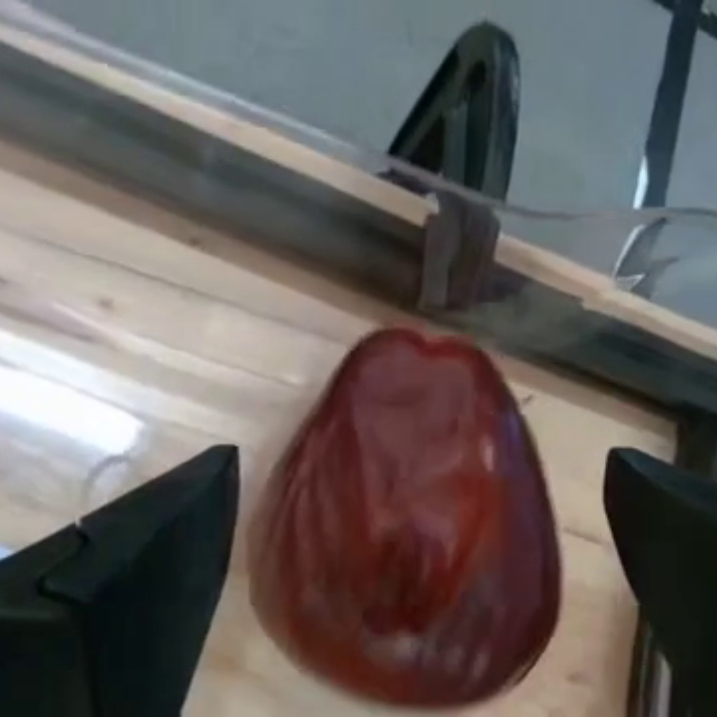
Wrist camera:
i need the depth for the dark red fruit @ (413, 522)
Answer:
approx. 13.4 cm
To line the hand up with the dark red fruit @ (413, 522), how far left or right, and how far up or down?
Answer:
left: 0.0 cm, then down: 2.2 cm
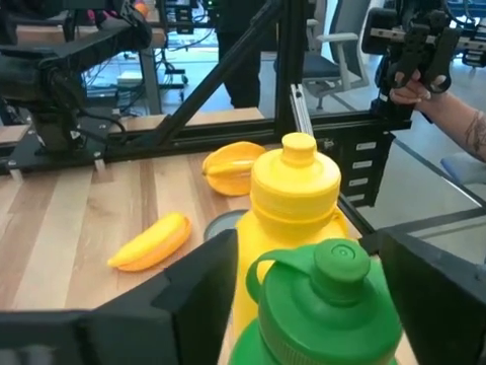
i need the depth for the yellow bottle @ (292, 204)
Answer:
approx. 16.1 cm
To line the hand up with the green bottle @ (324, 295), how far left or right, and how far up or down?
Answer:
right: 0.3 cm, then down: 1.2 cm
